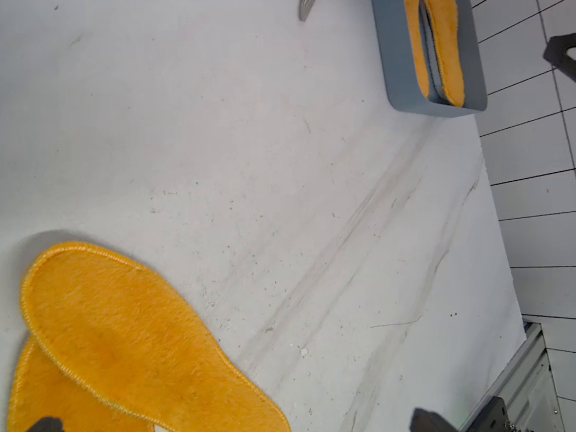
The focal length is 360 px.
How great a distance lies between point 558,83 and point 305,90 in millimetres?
430

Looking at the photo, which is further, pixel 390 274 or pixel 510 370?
pixel 510 370

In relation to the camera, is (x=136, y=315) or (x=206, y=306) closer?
(x=136, y=315)

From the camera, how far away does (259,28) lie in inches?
13.23

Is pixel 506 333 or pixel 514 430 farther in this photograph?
pixel 506 333

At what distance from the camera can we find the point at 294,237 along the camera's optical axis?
13.18 inches

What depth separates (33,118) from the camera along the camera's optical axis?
7.73 inches

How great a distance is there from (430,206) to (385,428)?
0.260 meters

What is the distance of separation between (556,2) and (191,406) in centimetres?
67.9

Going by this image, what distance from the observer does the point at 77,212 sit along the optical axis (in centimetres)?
20.9

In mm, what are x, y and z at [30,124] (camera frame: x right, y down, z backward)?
(-156, -52, -195)

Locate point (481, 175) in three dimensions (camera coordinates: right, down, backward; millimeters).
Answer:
(289, -57, -611)

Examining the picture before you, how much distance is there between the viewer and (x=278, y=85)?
1.132ft

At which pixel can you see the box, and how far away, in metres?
[380, 16], 0.462 metres

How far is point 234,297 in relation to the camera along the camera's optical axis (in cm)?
28.3

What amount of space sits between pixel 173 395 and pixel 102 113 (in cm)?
18.4

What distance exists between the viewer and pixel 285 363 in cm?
31.0

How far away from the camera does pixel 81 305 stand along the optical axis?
0.193 meters
